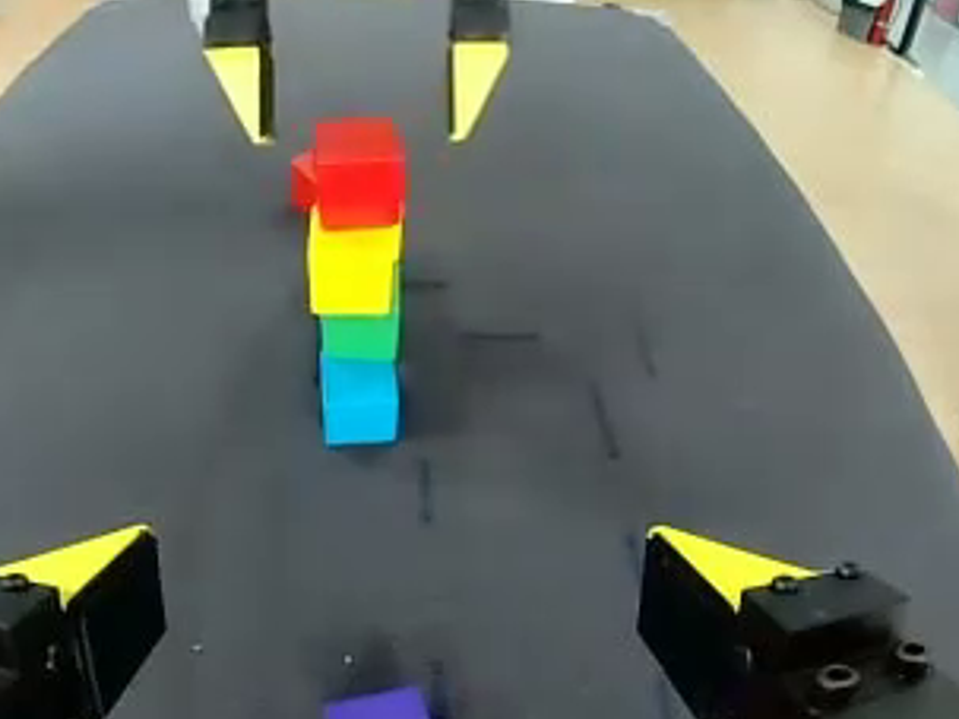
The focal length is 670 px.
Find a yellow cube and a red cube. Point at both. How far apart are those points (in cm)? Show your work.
Yellow cube: pixel (352, 264), depth ≈ 24.0 cm
Red cube: pixel (359, 159), depth ≈ 22.4 cm
Offset in the image plane ≈ 3.5 cm
Depth offset = 24.0 − 22.4 = 1.6 cm
Total distance = √(offset in the image plane² + depth offset²) = √(3.5² + 1.6²) = 3.8 cm
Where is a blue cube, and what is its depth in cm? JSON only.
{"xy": [359, 391], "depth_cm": 26.3}
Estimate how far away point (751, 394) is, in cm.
31.4
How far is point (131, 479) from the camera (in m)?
0.257
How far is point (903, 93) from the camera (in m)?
2.904
